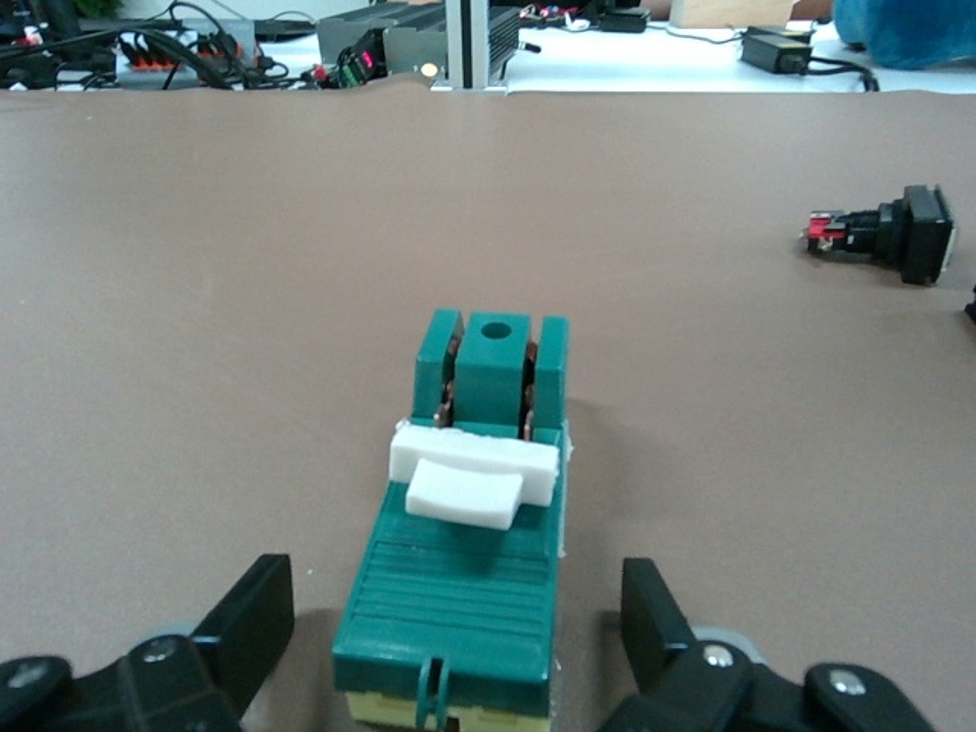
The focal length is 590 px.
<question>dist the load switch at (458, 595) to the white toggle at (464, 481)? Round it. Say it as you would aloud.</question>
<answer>One inch.</answer>
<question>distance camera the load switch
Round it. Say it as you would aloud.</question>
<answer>Five inches.</answer>
